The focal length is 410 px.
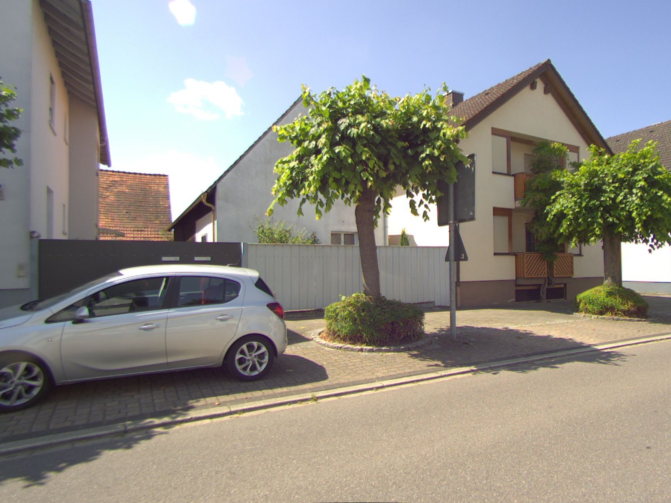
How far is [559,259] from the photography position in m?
15.6

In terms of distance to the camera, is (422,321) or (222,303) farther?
(422,321)

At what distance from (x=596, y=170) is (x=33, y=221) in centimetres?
1468

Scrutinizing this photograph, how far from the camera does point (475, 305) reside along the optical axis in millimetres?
12730

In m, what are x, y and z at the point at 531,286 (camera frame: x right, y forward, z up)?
(8.35, 17.05, -1.46)

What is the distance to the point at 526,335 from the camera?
327 inches

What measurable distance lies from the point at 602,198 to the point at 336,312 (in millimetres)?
8457

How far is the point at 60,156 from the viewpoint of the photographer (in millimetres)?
13820

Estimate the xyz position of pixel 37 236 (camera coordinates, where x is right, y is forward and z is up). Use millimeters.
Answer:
(-6852, 10076, 336)

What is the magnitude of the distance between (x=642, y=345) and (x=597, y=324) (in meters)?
2.28

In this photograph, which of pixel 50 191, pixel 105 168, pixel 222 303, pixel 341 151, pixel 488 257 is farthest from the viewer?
pixel 105 168

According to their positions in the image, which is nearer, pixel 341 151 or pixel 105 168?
pixel 341 151

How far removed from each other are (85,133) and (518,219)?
1651cm

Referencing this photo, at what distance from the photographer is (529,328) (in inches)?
360

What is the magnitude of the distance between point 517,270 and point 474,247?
6.70ft

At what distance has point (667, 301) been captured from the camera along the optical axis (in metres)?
13.9

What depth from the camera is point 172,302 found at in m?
5.23

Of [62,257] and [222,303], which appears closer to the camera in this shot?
[222,303]

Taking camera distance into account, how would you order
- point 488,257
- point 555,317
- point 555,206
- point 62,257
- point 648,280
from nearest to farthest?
point 62,257
point 555,317
point 555,206
point 488,257
point 648,280

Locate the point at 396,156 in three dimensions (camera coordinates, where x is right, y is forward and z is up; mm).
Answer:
(1093, 7308, 1619)

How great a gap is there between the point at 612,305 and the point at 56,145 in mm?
17203

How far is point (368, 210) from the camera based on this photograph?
8.35m

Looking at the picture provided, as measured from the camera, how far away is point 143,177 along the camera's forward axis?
101ft
